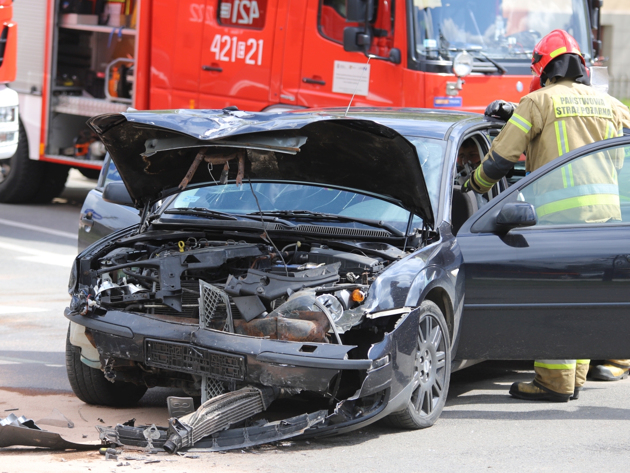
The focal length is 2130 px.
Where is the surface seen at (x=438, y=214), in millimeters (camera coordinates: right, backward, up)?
(645, -11140, 115)

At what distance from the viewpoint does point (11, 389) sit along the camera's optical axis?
12.3 m

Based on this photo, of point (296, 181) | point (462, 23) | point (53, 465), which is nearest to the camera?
point (53, 465)

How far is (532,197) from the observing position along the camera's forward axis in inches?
455

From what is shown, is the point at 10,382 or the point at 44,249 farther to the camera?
the point at 44,249

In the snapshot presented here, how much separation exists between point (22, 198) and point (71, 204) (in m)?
1.09

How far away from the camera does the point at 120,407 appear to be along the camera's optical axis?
11562mm

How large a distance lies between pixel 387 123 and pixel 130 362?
2438mm

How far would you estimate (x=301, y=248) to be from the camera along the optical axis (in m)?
10.9

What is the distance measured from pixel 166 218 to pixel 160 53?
1235 centimetres

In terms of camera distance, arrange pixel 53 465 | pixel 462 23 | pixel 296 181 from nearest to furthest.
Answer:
pixel 53 465
pixel 296 181
pixel 462 23

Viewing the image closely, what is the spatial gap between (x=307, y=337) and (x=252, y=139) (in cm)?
106

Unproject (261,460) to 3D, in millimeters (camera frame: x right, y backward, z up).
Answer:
(-236, -9444, -989)

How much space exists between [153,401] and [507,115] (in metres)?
3.00

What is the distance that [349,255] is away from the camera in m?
10.5

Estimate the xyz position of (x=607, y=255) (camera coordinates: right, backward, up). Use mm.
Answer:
(1523, -11116, -101)

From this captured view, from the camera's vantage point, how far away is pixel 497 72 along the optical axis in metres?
20.8

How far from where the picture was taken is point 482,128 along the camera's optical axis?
41.2ft

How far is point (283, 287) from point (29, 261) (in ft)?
35.6

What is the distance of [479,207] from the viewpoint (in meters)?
12.4

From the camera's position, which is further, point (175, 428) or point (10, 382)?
point (10, 382)

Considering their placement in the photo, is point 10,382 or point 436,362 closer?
point 436,362

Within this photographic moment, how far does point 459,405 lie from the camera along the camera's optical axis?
38.7 ft
